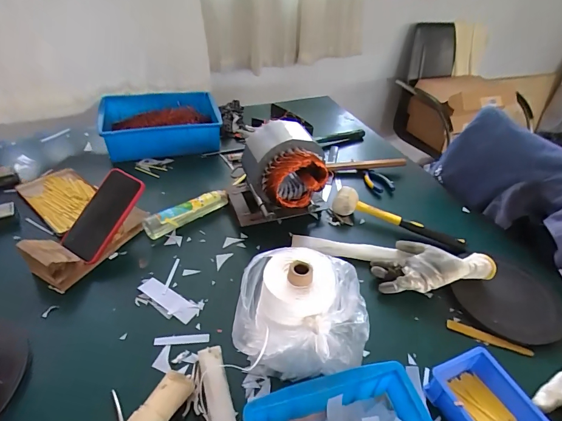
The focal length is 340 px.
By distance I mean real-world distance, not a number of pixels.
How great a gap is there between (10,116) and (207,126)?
44.7cm

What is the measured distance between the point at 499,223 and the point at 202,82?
2.727ft

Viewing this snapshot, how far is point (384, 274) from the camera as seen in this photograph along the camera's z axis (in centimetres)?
61.7

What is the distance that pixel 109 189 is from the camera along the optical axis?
58.91 inches

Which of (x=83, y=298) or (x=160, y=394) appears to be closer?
(x=160, y=394)

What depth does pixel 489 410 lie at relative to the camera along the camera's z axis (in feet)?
1.50

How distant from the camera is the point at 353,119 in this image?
1118 millimetres

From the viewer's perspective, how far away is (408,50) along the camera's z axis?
6.705 ft

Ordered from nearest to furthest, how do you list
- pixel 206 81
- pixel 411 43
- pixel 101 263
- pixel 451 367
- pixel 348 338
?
pixel 348 338
pixel 451 367
pixel 101 263
pixel 206 81
pixel 411 43

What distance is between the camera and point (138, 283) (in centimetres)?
57.6

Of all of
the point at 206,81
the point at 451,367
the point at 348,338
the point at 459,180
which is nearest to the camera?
the point at 348,338

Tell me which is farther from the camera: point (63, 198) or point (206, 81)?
point (206, 81)

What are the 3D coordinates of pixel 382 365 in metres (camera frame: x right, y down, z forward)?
(0.124, 0.189, 0.419)

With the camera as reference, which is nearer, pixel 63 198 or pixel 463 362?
pixel 463 362

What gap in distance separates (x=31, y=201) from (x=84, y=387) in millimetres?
409

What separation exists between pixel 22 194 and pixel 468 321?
0.87m

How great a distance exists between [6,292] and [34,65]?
0.50 metres

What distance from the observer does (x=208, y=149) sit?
2.758ft

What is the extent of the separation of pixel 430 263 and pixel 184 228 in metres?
0.46

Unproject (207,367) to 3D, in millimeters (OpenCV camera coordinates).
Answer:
(-101, 215, 471)

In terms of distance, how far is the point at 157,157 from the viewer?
2.656ft

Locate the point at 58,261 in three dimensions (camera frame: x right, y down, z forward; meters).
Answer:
(-0.347, 0.079, 0.537)

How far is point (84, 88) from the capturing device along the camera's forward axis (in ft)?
2.74
